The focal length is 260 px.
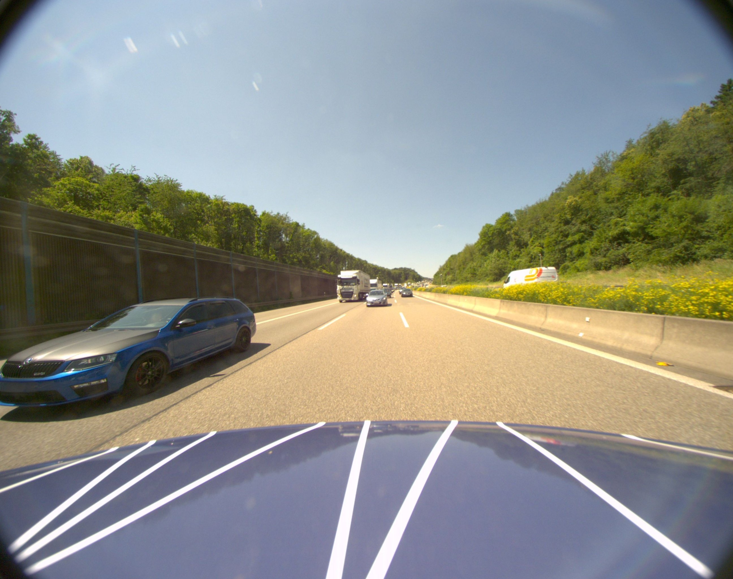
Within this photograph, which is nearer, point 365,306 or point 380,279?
point 365,306

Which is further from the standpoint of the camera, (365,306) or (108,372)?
(365,306)

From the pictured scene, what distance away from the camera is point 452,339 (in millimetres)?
8005

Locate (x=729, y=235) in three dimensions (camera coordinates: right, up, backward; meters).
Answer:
(35.78, 5.66, -25.49)

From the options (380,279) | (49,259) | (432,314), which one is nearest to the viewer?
(49,259)

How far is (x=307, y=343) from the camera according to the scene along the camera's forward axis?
812 cm

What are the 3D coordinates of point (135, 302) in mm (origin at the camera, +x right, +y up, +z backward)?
(-11513, -529, -12754)

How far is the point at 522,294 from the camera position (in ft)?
34.3

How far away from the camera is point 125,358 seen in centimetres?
383

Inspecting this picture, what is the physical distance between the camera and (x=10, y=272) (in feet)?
28.2

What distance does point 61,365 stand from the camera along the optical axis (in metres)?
3.49

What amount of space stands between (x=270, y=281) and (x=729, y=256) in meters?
43.7

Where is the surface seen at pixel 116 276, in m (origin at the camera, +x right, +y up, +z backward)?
(-11.70, 0.72, -11.96)

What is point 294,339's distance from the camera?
8.87 m

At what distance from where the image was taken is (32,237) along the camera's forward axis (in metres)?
9.21

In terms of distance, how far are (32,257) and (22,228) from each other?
103cm

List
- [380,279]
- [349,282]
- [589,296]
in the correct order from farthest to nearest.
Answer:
[380,279], [349,282], [589,296]

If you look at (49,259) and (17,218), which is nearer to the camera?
(17,218)

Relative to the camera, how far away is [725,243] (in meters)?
23.8

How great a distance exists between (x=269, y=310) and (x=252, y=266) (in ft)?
16.0

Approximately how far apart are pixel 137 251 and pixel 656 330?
63.4ft

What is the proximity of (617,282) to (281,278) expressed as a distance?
3691 cm

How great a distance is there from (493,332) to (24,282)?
1630cm
